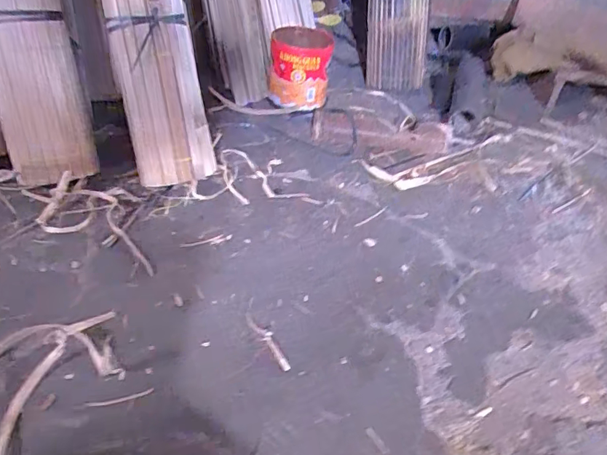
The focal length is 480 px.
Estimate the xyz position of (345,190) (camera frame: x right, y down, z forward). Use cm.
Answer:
(8.5, -7.5, 97.4)

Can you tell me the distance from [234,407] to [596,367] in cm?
52.9

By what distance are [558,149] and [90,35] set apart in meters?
1.067

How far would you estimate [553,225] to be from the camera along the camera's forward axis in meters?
0.948

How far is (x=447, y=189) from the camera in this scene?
100.8 cm

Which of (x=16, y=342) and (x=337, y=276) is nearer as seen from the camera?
(x=16, y=342)

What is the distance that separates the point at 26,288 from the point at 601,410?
83.1cm

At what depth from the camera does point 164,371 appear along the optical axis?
632 millimetres

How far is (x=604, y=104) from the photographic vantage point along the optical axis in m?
1.281

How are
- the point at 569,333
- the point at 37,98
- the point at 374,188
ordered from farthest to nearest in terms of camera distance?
1. the point at 374,188
2. the point at 37,98
3. the point at 569,333

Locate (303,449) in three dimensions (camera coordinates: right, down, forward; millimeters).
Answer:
(0, 264, 575)

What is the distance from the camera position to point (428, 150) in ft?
3.527

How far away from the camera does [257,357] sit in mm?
662

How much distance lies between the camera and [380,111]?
1336 millimetres

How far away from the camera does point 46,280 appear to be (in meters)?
0.727

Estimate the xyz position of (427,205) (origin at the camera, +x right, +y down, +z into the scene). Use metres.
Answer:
(0.246, -0.045, 0.960)

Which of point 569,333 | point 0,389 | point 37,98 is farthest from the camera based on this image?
point 37,98

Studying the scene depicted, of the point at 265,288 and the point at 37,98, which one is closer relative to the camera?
the point at 265,288

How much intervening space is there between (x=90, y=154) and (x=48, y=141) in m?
0.077

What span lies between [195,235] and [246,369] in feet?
0.879

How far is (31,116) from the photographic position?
85.5 centimetres

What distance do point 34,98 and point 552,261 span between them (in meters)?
0.961

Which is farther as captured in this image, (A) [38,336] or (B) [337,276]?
(B) [337,276]
